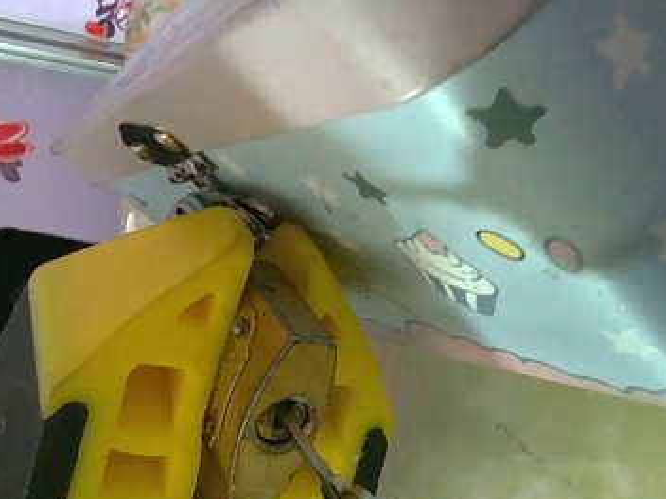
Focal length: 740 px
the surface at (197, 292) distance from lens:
10.9 cm.
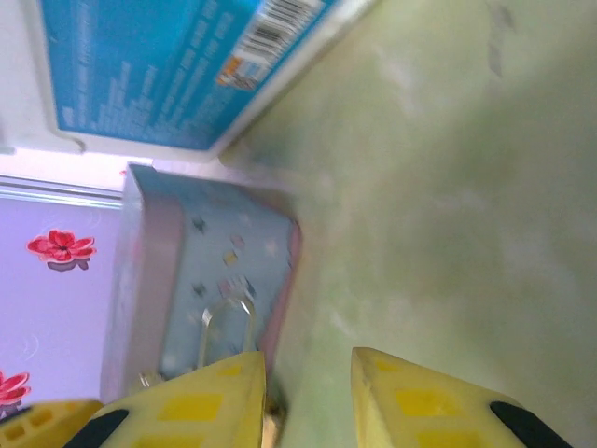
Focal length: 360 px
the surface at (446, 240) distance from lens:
10.8 cm.
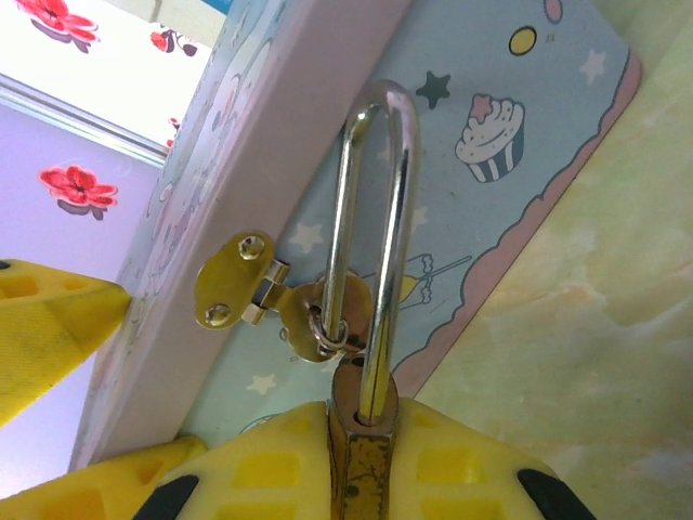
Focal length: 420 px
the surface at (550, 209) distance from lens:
10.6 cm.
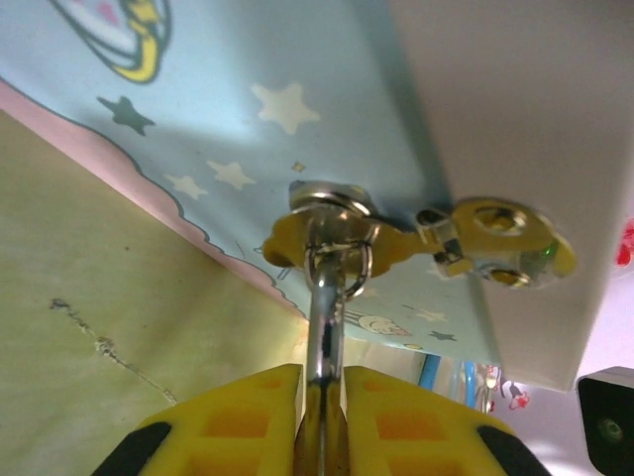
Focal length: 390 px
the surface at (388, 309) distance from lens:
7.9 cm.
